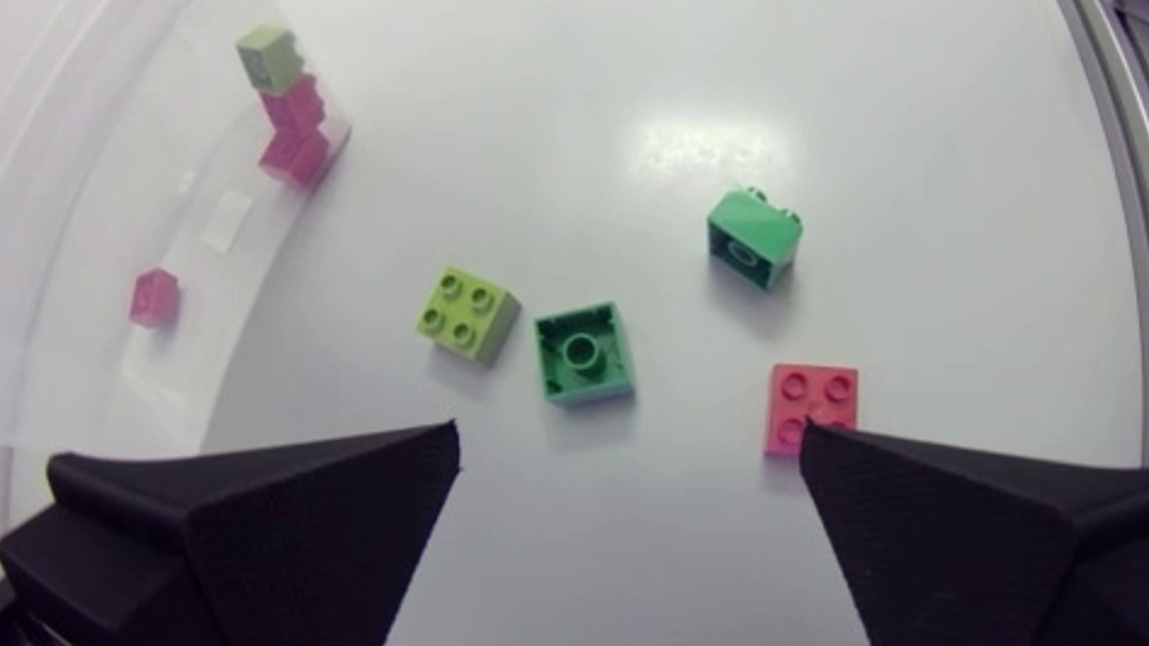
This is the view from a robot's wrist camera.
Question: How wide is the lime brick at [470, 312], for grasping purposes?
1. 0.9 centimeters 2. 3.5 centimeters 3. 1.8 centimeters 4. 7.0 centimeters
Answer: 2. 3.5 centimeters

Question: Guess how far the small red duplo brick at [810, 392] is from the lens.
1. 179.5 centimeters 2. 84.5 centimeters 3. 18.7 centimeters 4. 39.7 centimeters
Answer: 3. 18.7 centimeters

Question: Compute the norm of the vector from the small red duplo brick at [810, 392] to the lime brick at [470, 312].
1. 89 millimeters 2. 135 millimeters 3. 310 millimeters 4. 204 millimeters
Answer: 2. 135 millimeters

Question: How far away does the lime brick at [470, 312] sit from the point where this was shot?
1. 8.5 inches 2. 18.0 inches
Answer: 1. 8.5 inches

